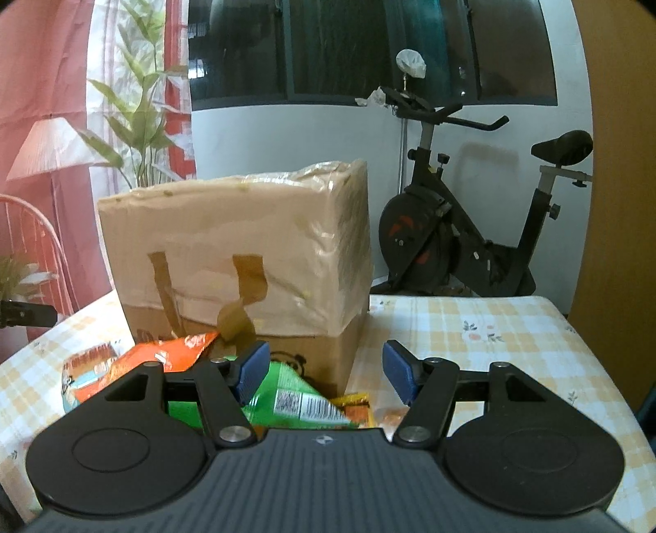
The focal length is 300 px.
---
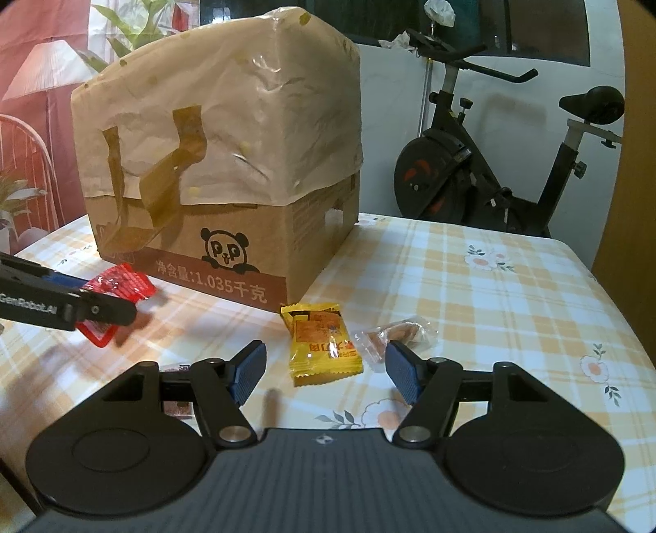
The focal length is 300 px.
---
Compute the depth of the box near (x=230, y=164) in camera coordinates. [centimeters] Maybe 18.3 cm.
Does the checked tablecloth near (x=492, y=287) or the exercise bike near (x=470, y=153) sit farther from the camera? The exercise bike is more distant.
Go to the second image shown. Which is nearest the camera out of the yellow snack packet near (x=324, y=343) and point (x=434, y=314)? It looks like the yellow snack packet near (x=324, y=343) is nearer.
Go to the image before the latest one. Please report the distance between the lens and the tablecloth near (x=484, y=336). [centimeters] Roughly 36.9 cm from the viewpoint.
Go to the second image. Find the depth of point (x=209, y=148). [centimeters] Around 18.2 cm.
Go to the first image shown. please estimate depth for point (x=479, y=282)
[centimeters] Close to 110.7 cm.
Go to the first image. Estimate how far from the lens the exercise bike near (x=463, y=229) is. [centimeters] It's 112.0 cm away.
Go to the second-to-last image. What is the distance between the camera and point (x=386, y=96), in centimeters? That's 121.7 cm.
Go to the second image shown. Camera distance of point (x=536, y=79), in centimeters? I'd say 82.8 cm.
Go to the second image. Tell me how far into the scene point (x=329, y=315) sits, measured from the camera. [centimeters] Looks like 21.2 cm.
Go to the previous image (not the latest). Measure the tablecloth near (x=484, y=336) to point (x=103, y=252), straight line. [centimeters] My estimate is 80.0 cm.
